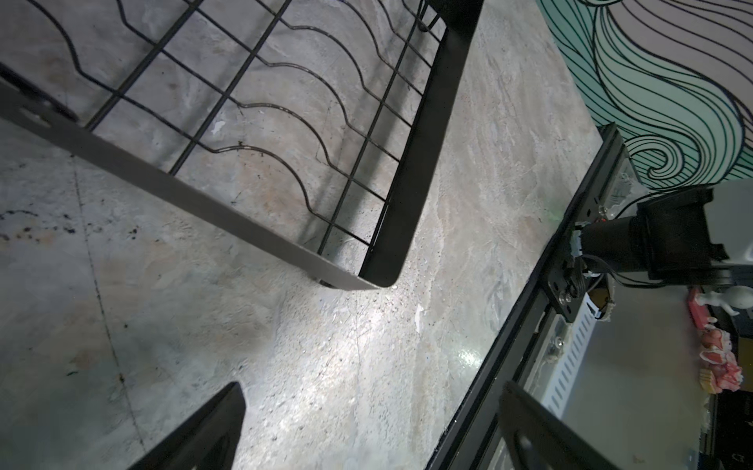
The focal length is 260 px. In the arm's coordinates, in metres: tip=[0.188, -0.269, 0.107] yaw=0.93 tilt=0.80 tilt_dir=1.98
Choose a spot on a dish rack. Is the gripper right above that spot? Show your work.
Dish rack: at (354, 193)
Spot straight below the gripper: (306, 345)
Gap right in the image ≈ 0.031 m
Gap up in the image ≈ 0.107 m
Image right, in the arm's axes = (cos(yaw), sin(yaw)) = (cos(0.93), sin(0.93)) = (0.598, 0.802)
Image up, in the arm's axes = (-sin(yaw), cos(yaw)) = (-0.802, 0.598)
Move = gap right × image right + gap up × image up = 0.031 × (0.598, 0.802) + 0.107 × (-0.802, 0.598) = (-0.067, 0.089) m
Goal = tip + move = (0.188, -0.269) + (-0.067, 0.089) = (0.121, -0.180) m
Length of the move = √((-0.067)² + 0.089²) = 0.111 m
Lined up (within 0.02 m)? 0.111 ≥ 0.02, so no
